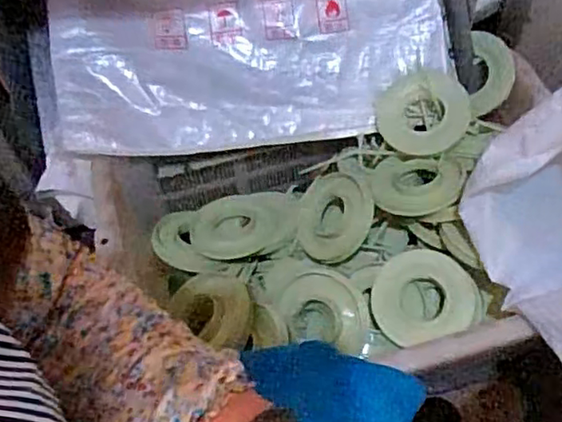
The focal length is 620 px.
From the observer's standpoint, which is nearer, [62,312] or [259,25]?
[62,312]

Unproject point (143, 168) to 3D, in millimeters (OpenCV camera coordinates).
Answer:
(-197, -61, 897)

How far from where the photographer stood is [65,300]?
0.390 metres

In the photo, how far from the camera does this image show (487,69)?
906 mm

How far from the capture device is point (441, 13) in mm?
899

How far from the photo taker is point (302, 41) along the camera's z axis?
2.955 ft

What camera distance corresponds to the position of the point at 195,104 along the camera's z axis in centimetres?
89.2

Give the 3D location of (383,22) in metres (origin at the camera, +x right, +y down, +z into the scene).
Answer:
(0.151, -0.277, 0.900)

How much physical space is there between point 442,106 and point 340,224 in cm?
22.6

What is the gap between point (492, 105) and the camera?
88.8cm

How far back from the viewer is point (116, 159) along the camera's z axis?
0.860 m

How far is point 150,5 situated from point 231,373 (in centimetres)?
69.4

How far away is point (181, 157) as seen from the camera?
0.892 meters

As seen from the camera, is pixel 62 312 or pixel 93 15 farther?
pixel 93 15

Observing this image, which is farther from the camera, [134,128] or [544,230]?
[134,128]

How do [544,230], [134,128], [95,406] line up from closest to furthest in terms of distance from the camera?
[95,406], [544,230], [134,128]

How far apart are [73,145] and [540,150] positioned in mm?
593

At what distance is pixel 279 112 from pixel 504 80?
33.5 centimetres

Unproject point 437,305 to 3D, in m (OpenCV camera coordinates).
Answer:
(0.214, 0.130, 0.834)

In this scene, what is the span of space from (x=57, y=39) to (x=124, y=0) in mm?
113

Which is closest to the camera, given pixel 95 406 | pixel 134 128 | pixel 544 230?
pixel 95 406

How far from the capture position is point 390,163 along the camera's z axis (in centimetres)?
87.9

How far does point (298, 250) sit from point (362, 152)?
0.175 m
